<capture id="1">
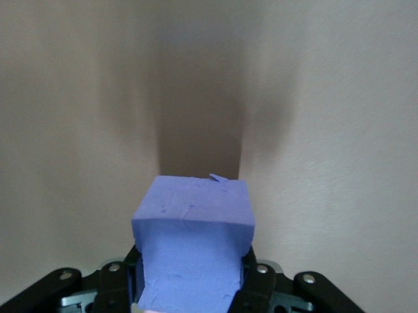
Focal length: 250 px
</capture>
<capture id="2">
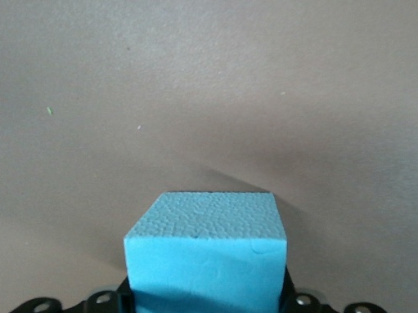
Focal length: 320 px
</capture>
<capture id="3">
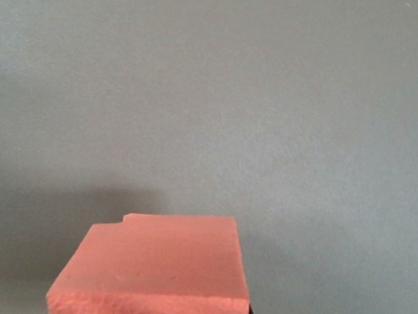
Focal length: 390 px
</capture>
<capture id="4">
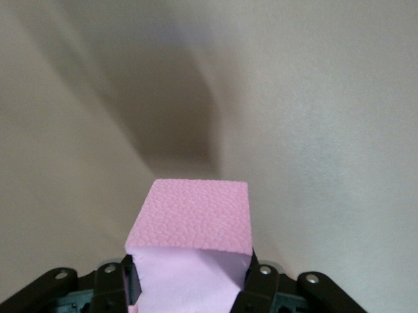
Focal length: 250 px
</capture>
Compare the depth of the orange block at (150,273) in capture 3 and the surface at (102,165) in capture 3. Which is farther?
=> the surface at (102,165) in capture 3
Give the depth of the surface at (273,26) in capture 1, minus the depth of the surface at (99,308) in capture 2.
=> 56 millimetres
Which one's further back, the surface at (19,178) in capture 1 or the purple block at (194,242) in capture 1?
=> the surface at (19,178) in capture 1
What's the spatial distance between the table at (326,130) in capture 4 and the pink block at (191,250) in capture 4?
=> about 152 millimetres
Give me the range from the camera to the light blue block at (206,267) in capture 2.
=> about 117 millimetres
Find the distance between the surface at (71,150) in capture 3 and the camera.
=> about 216 millimetres
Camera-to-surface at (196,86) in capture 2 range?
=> about 162 millimetres
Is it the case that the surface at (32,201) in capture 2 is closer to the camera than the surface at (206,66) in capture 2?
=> no
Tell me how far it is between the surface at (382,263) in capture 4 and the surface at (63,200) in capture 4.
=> about 351 millimetres
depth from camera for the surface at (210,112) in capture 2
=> about 164 millimetres
